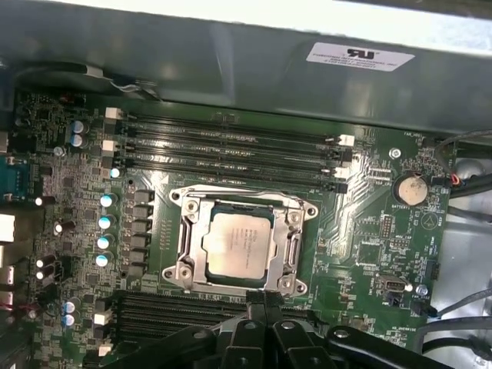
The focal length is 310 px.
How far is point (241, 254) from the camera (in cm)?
20.8
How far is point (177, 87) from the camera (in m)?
0.178
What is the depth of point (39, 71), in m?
0.147
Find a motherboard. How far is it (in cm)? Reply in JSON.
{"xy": [174, 207], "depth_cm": 21.3}
